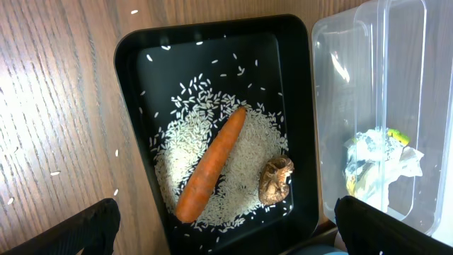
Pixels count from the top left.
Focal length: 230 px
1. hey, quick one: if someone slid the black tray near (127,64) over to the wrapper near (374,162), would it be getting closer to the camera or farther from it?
Farther
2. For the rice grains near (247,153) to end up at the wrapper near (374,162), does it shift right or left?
Right
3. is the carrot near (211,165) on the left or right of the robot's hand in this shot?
Left
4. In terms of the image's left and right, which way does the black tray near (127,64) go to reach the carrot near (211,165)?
Right
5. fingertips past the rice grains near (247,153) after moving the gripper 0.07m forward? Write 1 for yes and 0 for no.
0
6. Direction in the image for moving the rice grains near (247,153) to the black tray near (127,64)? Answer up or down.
Up
